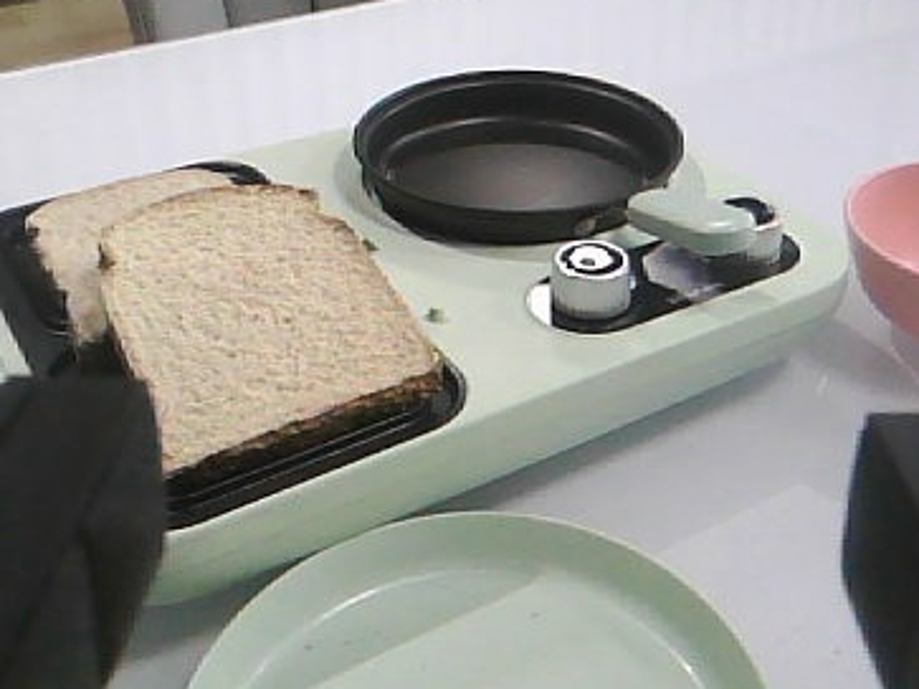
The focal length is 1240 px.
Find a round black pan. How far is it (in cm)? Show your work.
Pixel: (502, 158)
Edge pixels: (355, 157), (679, 157)
Size in the image = 679 - 355 = 324 px
Physical size: about 15.9 cm
Depth = focal length * physical size / size in the image = 1240 * 15.9 / 324 = 60.9 cm
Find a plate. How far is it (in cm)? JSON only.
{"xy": [482, 682], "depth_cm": 41.3}
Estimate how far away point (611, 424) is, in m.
0.495
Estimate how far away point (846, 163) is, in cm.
76.7
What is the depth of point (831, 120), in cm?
82.3
